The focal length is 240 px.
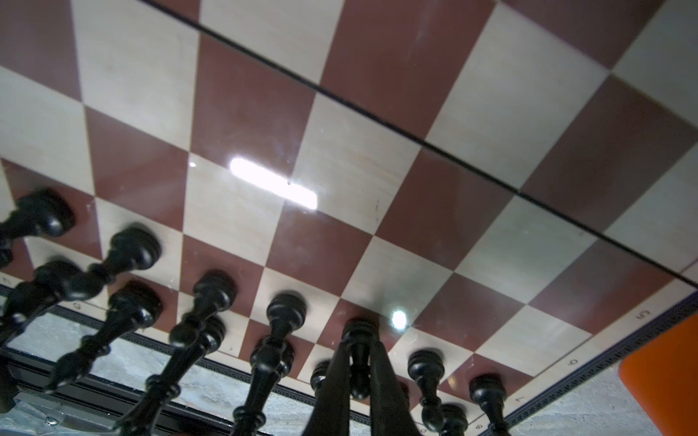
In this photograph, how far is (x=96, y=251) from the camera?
97mm

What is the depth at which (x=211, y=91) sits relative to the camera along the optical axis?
6.6 centimetres

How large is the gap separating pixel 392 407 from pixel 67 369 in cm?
10.8

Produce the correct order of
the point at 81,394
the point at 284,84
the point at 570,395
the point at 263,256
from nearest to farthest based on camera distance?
the point at 284,84 → the point at 263,256 → the point at 570,395 → the point at 81,394

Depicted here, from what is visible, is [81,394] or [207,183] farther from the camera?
[81,394]

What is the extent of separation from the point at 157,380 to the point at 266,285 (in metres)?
0.05

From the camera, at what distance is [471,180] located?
0.07m

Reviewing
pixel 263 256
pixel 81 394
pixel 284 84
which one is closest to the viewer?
pixel 284 84

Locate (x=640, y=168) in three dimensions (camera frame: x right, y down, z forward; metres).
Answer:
(0.075, -0.012, 0.066)

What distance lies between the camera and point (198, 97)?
0.07m

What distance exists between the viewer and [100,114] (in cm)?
7.2

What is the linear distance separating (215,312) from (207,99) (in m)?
0.07

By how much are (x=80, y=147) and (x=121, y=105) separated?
2.3cm

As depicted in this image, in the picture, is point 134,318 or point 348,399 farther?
point 134,318

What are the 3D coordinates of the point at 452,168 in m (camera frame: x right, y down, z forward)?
(0.027, -0.013, 0.070)

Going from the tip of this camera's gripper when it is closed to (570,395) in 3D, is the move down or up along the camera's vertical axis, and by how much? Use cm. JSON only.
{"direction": "down", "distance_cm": 4.5}

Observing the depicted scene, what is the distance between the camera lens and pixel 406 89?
62 mm

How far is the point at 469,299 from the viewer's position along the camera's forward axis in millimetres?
91

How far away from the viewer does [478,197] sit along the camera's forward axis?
0.07 m

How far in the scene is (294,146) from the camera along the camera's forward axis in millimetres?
71

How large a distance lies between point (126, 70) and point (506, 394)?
0.574 feet

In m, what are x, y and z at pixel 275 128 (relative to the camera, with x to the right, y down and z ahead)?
(-0.023, -0.023, 0.069)

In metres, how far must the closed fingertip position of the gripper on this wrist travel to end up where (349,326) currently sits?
0.01

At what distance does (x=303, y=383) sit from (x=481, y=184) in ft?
0.41

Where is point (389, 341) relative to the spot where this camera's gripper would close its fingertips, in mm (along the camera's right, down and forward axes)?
(14, 1, 12)

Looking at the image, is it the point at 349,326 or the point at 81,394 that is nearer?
the point at 349,326

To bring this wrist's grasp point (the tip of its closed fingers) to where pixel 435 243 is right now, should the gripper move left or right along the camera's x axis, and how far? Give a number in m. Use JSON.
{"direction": "right", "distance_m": 0.026}
